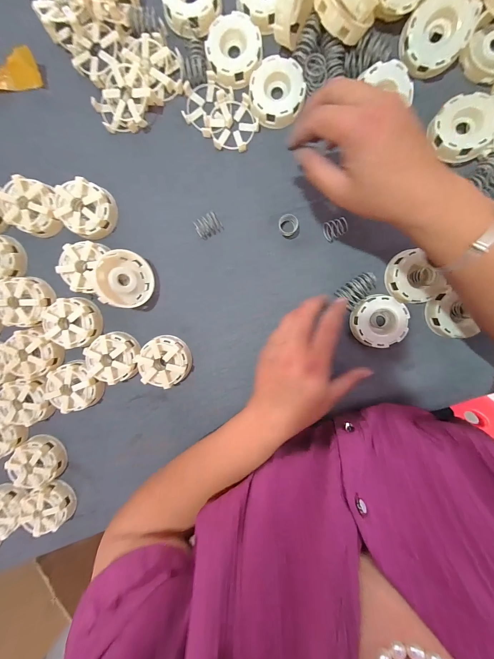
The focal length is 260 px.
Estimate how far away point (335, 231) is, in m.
0.32
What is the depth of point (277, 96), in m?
0.30
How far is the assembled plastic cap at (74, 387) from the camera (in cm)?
36.1
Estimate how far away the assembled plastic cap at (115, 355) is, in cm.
35.3
